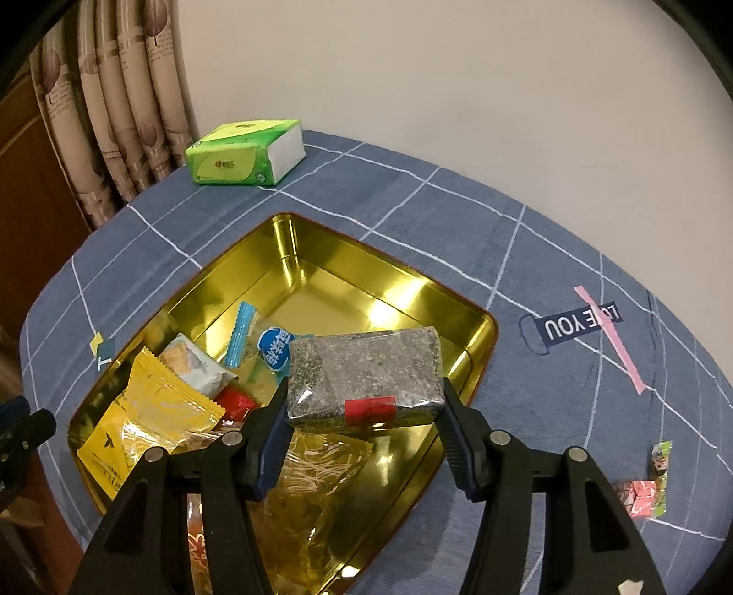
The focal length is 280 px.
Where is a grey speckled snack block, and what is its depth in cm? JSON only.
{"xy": [380, 379], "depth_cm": 9.9}
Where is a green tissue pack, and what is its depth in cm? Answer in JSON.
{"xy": [255, 151], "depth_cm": 26.0}
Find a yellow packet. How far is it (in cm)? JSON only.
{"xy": [159, 410], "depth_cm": 11.4}
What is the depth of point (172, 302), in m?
0.149
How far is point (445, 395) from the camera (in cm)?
9.6
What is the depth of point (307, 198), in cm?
28.5
